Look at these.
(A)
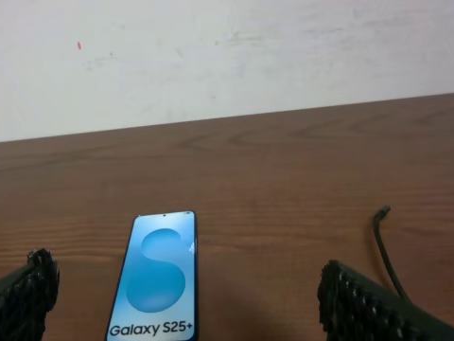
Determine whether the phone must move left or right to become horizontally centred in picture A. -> right
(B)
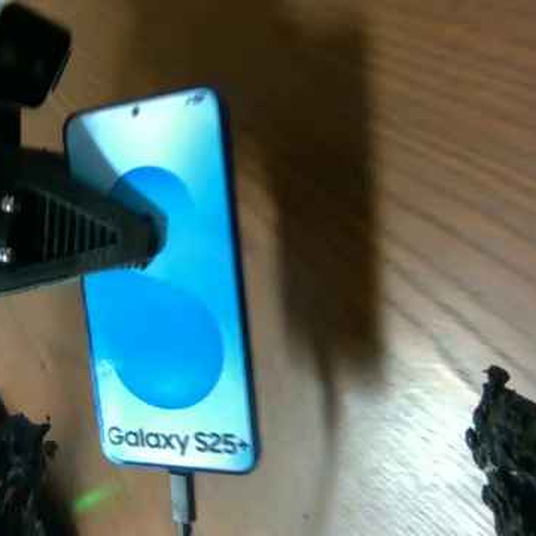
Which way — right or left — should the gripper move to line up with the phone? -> left
